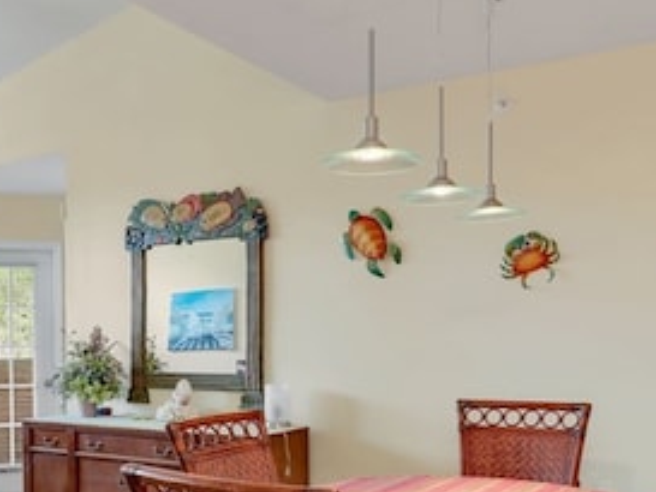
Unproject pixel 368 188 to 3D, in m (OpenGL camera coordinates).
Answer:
(0.19, 0.28, -4.09)

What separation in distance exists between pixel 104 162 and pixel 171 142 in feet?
1.81

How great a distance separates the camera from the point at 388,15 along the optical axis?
3197 millimetres

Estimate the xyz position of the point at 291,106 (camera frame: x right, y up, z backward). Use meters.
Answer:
(-0.21, 0.74, -4.34)

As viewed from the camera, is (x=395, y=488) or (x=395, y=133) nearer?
(x=395, y=488)

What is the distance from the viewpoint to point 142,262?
15.4 feet

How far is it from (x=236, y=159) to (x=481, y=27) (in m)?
1.64

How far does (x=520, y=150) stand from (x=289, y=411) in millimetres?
1736

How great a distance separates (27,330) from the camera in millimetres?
6240

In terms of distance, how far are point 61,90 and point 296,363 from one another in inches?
98.8

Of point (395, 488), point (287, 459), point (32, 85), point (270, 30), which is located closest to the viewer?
point (395, 488)

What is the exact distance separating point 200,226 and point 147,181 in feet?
1.75

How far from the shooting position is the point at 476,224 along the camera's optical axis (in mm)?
3847

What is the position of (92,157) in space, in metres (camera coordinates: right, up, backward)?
(-1.53, 0.57, -5.01)

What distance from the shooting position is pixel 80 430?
4.09m

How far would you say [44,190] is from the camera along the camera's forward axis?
6.23m

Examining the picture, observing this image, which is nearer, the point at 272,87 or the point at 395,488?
the point at 395,488

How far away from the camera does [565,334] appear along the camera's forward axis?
3.62 m

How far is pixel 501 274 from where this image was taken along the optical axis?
148 inches

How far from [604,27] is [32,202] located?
469 centimetres

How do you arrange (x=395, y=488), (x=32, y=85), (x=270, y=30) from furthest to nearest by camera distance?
(x=32, y=85) > (x=270, y=30) > (x=395, y=488)

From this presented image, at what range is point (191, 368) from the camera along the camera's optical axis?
446 cm

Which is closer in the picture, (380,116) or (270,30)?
(270,30)
